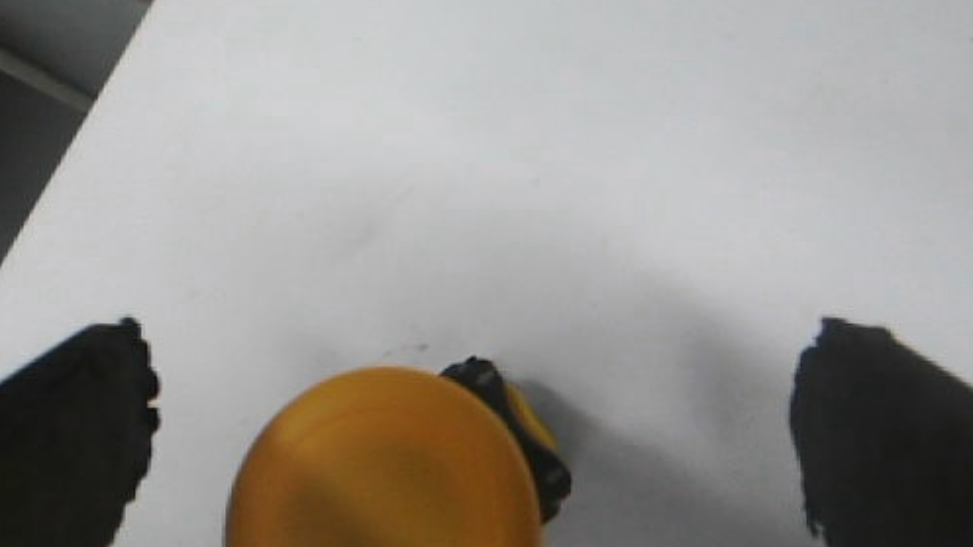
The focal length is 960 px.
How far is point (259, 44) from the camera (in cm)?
21.2
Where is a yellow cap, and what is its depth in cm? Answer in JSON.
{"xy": [383, 534], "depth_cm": 11.3}
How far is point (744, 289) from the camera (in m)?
0.189
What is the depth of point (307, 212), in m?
0.202
